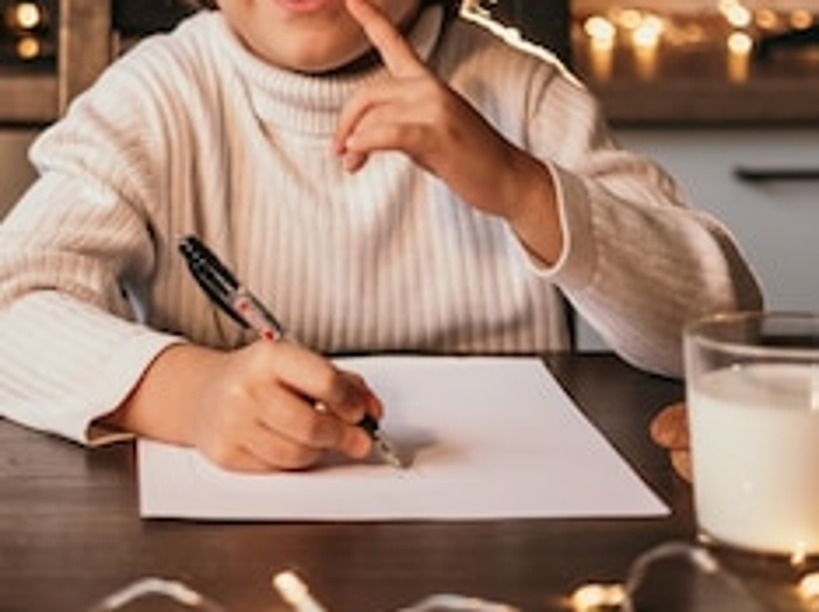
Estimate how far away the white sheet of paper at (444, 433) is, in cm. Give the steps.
Edges: (136, 483), (641, 476)
True size ≈ 21.6 cm
Size in pixels = √((641 - 136)² + (483 - 476)²) = 505 px
Focal length ≈ 2290 px
Distance from the camera = focal length × true size / size in pixels = 2290 × 21.6 / 505 = 97.9 cm
